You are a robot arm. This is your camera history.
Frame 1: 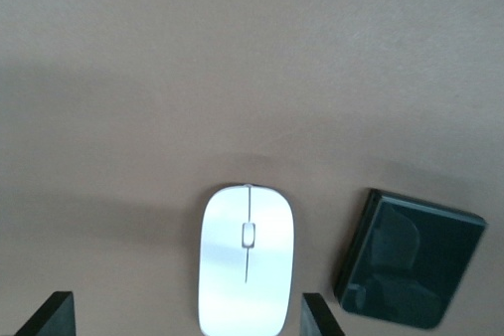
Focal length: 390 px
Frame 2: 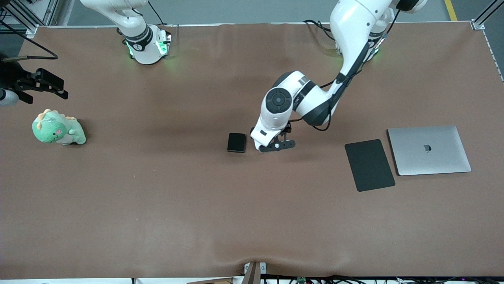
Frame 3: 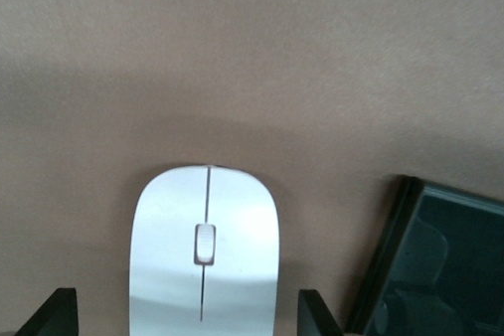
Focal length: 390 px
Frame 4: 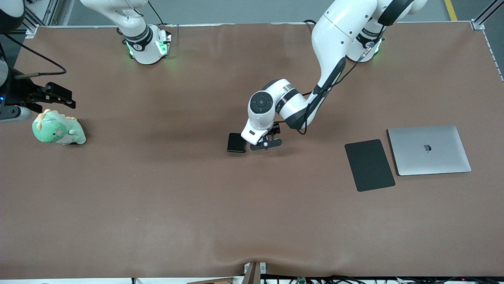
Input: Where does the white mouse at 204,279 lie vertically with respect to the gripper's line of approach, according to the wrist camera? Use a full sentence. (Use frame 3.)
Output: In the gripper frame, the vertical correction needed to align with the white mouse at 204,279 is 2.6 cm up.
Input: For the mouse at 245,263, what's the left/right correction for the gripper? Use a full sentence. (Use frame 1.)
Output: The left/right displacement of the mouse at 245,263 relative to the tool tip is 3.0 cm to the right.
